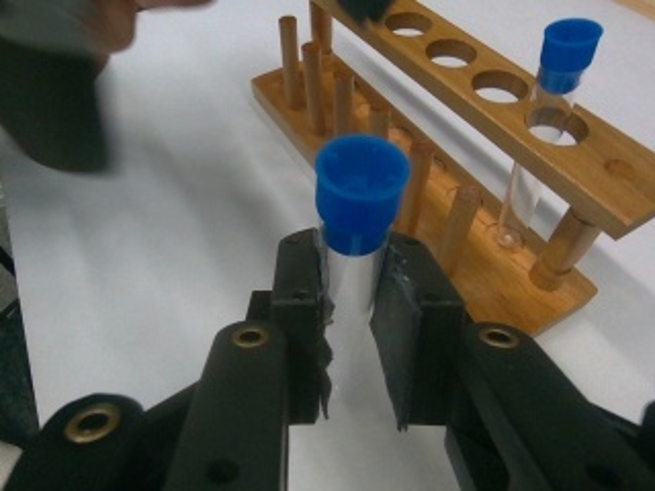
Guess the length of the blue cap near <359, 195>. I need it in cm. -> Around 1.9 centimeters.
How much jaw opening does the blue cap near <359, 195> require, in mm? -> Around 13 millimeters.
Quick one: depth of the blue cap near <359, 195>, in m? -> Around 0.063 meters.
